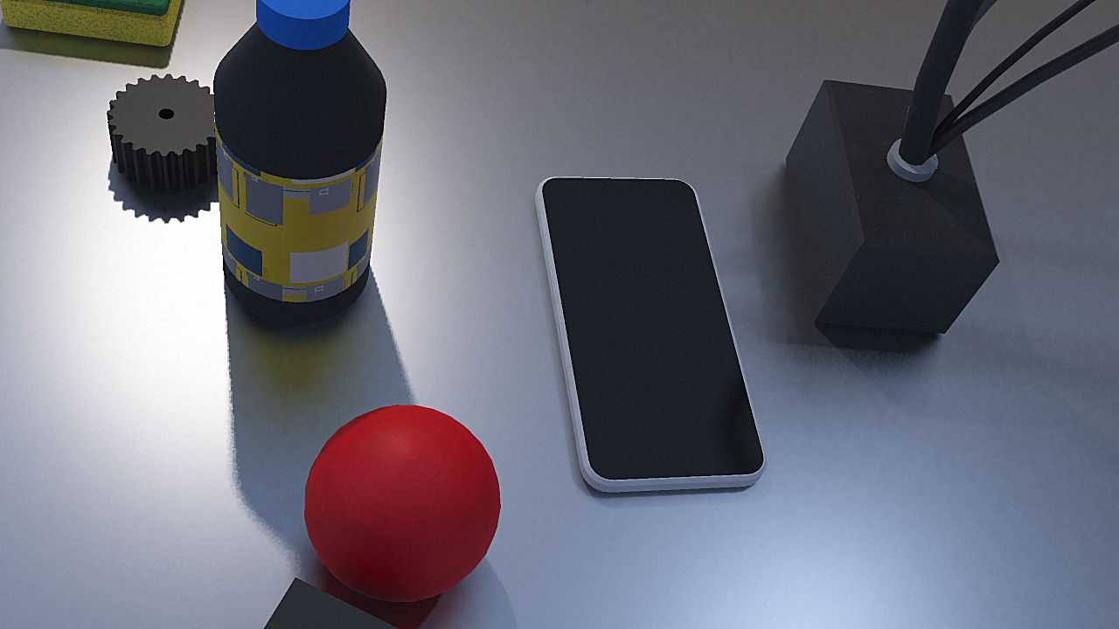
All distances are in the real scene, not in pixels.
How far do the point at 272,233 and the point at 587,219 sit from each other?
152 mm

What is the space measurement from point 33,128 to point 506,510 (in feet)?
0.866

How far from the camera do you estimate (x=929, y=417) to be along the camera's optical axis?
1.747 feet

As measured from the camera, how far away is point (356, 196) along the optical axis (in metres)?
0.454

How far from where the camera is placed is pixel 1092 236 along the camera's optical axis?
0.616 m

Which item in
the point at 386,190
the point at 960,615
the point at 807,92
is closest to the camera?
the point at 960,615

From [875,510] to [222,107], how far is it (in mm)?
294

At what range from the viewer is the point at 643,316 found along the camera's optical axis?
525 mm

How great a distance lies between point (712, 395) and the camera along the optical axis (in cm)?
50.8

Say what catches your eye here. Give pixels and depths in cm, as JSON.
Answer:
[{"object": "bottle", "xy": [298, 161], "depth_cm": 42.3}, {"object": "phone", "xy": [646, 337], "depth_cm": 51.9}]

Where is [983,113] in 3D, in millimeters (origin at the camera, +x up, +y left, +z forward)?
(82, -173, 509)

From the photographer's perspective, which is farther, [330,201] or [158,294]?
[158,294]

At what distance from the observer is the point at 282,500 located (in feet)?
1.496

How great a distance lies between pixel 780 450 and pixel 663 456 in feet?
0.178

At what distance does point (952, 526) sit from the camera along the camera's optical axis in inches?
19.79

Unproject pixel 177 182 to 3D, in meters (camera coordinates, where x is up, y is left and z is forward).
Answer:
(0.056, 0.161, 0.525)

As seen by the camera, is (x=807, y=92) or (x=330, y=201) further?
(x=807, y=92)

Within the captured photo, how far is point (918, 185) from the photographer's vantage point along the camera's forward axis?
53.1 cm
